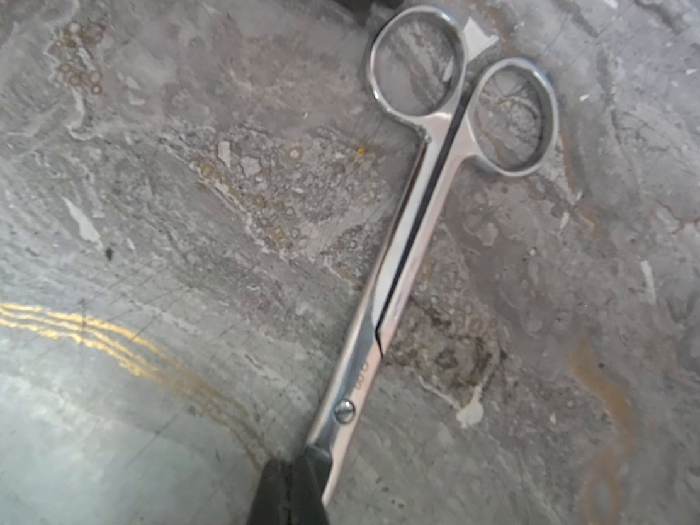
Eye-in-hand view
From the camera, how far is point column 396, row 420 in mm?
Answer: 117 millimeters
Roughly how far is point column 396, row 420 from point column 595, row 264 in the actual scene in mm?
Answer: 72 millimeters
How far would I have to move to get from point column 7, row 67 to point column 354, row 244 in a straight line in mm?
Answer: 94 millimeters
